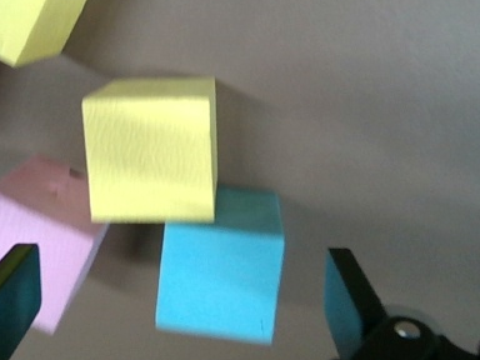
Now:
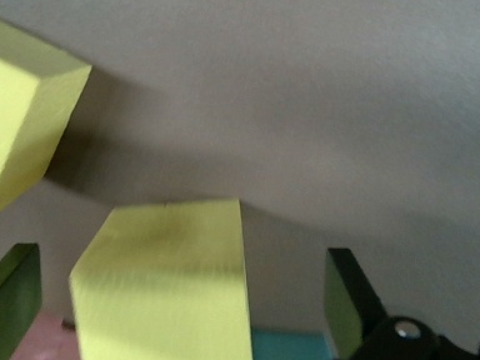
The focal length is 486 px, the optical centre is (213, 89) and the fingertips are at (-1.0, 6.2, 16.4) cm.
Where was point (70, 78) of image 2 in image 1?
out of view
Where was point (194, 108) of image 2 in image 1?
[183, 2]
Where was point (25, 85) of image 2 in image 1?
out of view
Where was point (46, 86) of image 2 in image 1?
out of view
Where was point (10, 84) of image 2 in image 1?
out of view
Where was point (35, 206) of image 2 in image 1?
[53, 76]
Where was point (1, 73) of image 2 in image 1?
out of view
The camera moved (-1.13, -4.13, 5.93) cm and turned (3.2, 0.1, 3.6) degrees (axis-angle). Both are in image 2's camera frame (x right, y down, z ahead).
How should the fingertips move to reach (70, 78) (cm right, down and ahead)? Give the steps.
In image 1: out of view, so can't triangulate
Depth: about 19.4 cm
Right of the camera = (x - centre x) * depth / focal length = (70 - 213) * 19.4 / 486 = -5.7 cm
Down from the camera = (y - centre y) * depth / focal length = (78 - 89) * 19.4 / 486 = -0.4 cm
Offset = (right, down, depth) - fingertips = (-5.7, -0.4, 19.4) - (-1.0, 6.2, 16.4) = (-4.7, -6.6, 3.0) cm
If I closed now, would that point be between the fingertips? no
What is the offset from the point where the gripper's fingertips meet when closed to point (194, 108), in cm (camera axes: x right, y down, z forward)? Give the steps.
In image 1: (183, 2)
Lens distortion: small
Corrected for the turn = (183, 2) rotated by (-3.2, -0.1, -3.6) degrees = (178, 32)
Disparity in y = 32 - 108 = -76 px
Pixels from centre = 32 - 89 = -57 px
Depth = (focal length * move down - pixels from centre * move ahead) / disparity = (486 * (-4.13) - (-57) * 5.93) / (-76) = (-2007.18 - (-338.01)) / (-76) = -1669.17 / (-76) = 22.0 cm
Right of the camera = (x - centre x) * depth / focal length = (194 - 213) * 22.0 / 486 = -0.9 cm
Down from the camera = (y - centre y) * depth / focal length = (108 - 89) * 22.0 / 486 = 0.9 cm
Offset = (right, down, depth) - fingertips = (-0.9, 0.9, 22.0) - (-1.0, 6.2, 16.4) = (0.1, -5.3, 5.6) cm
If I closed now, would that point be between the fingertips? no
